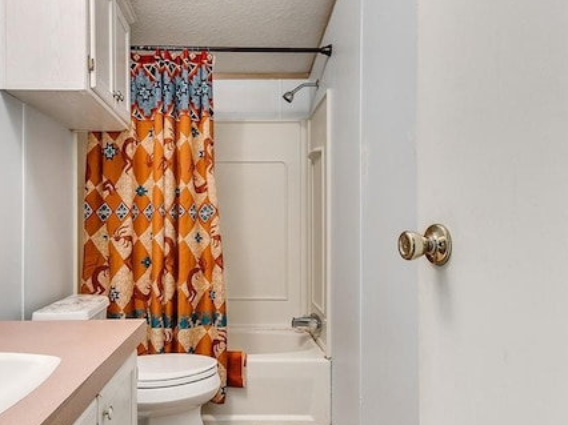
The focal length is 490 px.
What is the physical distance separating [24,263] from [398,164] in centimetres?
152

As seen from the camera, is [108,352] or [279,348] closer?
[108,352]

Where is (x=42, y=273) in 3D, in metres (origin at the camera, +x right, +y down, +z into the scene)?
(-1.10, 0.28, 2.14)

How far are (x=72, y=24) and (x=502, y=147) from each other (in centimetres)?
168

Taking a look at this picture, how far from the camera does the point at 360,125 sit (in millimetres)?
2040

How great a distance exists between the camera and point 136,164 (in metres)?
2.60

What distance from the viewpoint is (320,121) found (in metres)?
2.97

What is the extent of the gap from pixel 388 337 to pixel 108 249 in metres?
1.59

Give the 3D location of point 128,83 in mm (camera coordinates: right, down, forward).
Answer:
(-790, -655, 2452)

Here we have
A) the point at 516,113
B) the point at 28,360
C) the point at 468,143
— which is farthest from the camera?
the point at 28,360

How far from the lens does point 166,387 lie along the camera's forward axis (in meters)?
2.06

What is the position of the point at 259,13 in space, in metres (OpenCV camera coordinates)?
(-0.14, -1.10, 2.78)

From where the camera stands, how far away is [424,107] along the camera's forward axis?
0.84m

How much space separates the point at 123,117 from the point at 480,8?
1.97 metres

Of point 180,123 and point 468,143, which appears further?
point 180,123

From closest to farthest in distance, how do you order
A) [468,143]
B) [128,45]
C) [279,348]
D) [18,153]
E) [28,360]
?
1. [468,143]
2. [28,360]
3. [18,153]
4. [128,45]
5. [279,348]

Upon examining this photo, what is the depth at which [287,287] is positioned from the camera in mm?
3524

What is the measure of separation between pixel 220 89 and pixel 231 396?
6.81ft

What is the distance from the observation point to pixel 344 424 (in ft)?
7.71

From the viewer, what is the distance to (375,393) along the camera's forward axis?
1.79 meters

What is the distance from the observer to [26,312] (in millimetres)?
1942

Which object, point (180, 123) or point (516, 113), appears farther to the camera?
point (180, 123)

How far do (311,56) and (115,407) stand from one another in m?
2.66
